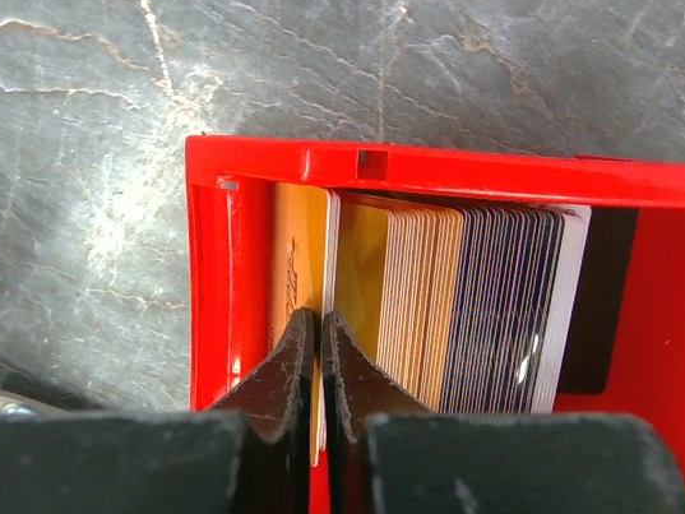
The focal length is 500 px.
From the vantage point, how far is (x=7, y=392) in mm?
209

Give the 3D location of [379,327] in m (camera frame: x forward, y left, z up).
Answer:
(0.154, -0.011, -0.022)

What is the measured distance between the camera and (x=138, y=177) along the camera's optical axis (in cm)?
19.1

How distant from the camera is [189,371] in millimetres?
211

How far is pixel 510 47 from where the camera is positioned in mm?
185

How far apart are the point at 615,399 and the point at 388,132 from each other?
0.477 feet

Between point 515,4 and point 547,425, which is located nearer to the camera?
point 547,425

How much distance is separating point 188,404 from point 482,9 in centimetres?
19.6

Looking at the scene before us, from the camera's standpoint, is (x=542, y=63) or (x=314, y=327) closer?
(x=314, y=327)

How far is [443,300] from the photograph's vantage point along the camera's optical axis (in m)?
0.154

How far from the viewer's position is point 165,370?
0.690 feet

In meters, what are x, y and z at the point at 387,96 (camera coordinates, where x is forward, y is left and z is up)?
(0.187, -0.017, 0.060)

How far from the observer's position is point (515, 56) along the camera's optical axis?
18.5 centimetres

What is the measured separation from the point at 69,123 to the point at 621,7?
208 millimetres

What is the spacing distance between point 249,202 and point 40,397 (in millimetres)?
136

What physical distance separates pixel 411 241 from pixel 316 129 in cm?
6.8

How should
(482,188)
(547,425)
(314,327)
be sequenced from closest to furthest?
(547,425), (482,188), (314,327)

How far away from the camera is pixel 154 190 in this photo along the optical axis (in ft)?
0.631

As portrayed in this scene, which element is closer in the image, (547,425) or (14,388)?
(547,425)

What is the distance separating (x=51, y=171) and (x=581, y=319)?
0.221 metres

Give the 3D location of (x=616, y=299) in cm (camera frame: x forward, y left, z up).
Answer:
(20.8, -11.3, -1.7)

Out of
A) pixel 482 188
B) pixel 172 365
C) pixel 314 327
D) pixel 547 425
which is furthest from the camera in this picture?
pixel 172 365

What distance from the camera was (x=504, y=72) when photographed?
0.186m
